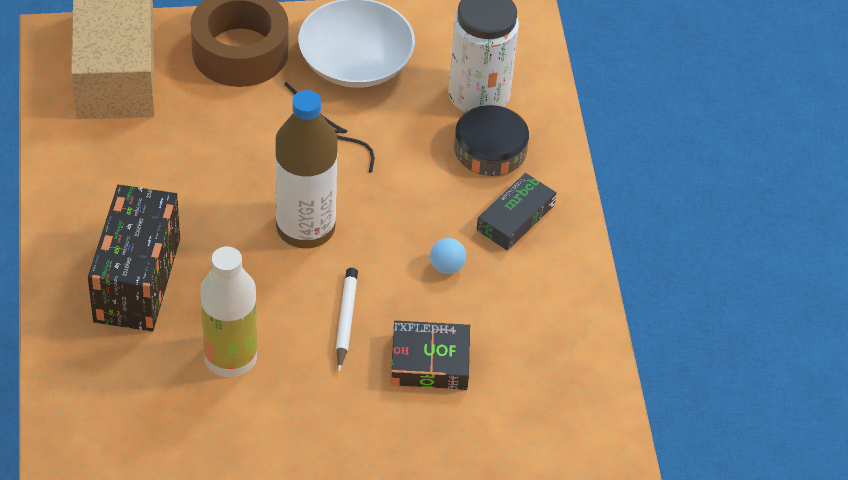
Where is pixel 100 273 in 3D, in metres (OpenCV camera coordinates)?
(-0.338, 0.035, 2.222)

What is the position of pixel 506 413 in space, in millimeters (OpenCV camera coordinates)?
(87, 183, 2234)

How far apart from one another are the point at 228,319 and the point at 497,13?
49.8 centimetres

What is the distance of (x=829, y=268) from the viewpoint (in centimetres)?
357.2

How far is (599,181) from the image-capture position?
366.8cm

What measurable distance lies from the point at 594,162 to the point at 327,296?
1446 mm

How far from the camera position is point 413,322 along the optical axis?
226.9 centimetres

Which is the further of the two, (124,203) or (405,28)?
(405,28)

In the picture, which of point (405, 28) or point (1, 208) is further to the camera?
point (1, 208)

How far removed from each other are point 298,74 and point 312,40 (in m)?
0.046

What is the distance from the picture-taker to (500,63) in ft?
7.959

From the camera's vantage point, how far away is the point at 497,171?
2.428 meters

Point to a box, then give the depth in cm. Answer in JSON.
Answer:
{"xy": [113, 58], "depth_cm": 241.9}

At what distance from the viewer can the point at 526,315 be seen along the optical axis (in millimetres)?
2316

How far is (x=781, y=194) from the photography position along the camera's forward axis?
366.9 cm

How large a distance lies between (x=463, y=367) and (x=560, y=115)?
15.95 inches

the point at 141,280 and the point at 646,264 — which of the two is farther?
the point at 646,264

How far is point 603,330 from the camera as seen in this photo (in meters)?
2.308
